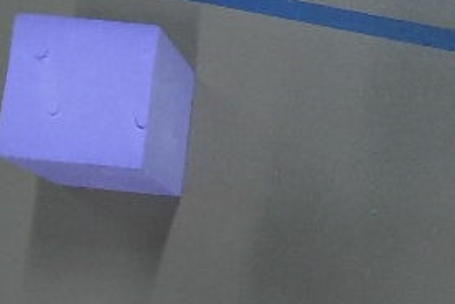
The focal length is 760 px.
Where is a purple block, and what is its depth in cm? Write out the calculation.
Position in the image: (98, 90)
Edge pixels: (4, 92), (189, 114)
Size in pixels = sqrt((189 - 4)^2 + (114 - 92)^2) = 186 px
True size ≈ 8.0 cm
Depth = focal length * true size / size in pixels = 760 * 8.0 / 186 = 32.7 cm
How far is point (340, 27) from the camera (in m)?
0.368
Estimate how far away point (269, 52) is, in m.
0.369
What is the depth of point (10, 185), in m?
0.371
